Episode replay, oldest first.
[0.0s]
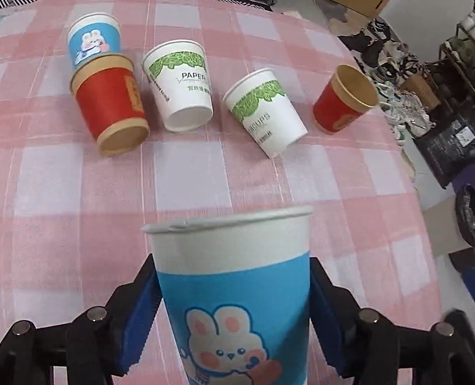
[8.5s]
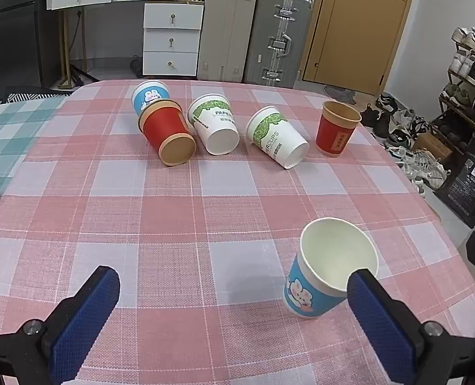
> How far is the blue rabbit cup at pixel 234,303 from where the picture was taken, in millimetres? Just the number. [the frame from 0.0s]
80
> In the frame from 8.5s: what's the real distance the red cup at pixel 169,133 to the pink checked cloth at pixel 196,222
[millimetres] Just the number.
135
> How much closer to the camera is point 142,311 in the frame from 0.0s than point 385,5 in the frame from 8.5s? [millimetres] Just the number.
1790
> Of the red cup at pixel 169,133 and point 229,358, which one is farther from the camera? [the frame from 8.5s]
red cup at pixel 169,133
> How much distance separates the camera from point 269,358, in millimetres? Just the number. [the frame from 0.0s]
81
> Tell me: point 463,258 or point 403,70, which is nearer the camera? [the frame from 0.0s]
point 463,258
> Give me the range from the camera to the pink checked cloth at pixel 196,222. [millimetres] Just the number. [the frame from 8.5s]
318
